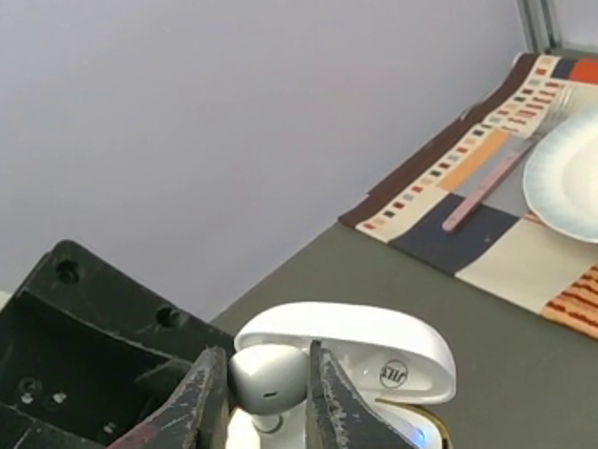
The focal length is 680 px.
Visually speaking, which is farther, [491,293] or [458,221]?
[458,221]

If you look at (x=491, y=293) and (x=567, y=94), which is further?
(x=567, y=94)

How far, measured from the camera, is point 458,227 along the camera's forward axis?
2.136 feet

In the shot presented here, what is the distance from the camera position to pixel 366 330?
0.149 m

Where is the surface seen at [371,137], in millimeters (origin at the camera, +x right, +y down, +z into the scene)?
(83, -98, 789)

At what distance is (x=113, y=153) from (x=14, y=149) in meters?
0.088

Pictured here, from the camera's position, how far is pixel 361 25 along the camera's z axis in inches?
29.08

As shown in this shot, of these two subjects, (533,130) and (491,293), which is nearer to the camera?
(491,293)

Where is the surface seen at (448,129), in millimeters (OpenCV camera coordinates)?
(171, -108, 794)

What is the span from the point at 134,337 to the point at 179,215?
0.514 m

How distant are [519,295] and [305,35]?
34.1 cm

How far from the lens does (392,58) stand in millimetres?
771

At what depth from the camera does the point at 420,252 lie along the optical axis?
64.6 cm

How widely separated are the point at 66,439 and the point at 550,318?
43.4cm

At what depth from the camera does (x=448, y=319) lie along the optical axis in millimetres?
571

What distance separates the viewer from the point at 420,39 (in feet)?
2.567

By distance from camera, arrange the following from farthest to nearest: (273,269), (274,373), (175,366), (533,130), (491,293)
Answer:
(273,269), (533,130), (491,293), (175,366), (274,373)

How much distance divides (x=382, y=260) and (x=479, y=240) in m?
0.094

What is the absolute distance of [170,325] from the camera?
197mm

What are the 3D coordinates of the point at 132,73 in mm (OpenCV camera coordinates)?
(-152, -137, 629)

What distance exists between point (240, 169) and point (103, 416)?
0.531 meters

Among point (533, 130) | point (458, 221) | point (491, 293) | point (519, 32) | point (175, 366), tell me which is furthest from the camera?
point (519, 32)

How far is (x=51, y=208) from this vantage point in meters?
0.627
